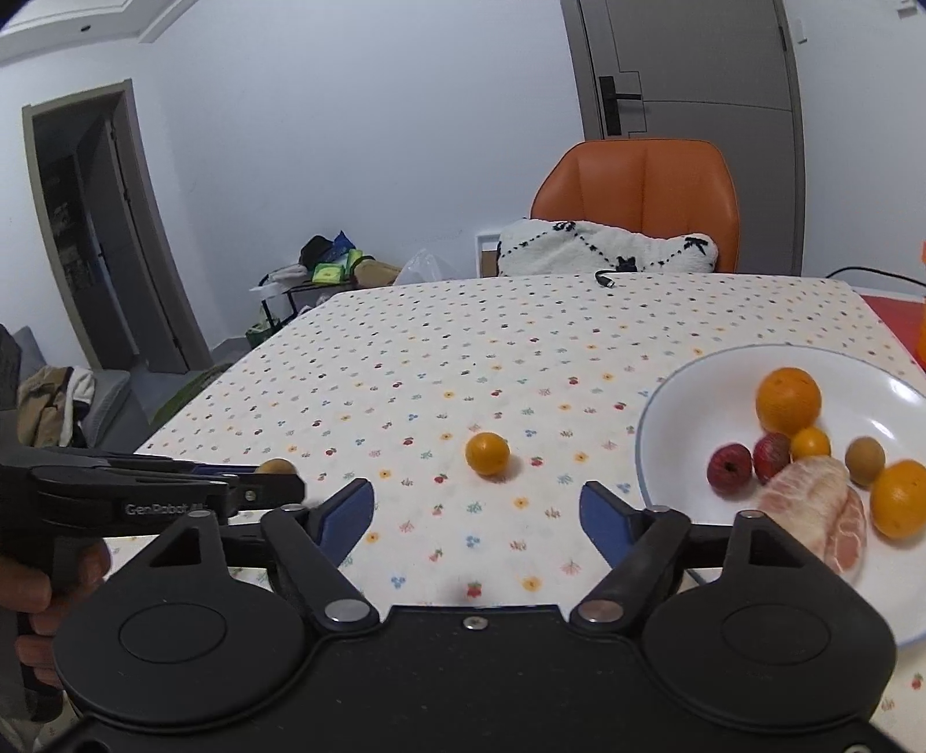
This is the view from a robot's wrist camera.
Do you know how wide the small orange fruit at (486, 453) is? Reply in plain English.
The physical width of the small orange fruit at (486, 453) comes out to 2.6 centimetres.
Measure the straight-line distance from the brown fruit at (276, 467) to the white plate at (682, 406). Reply in plain English.
The segment joining the brown fruit at (276, 467) and the white plate at (682, 406) has a length of 22.3 centimetres.
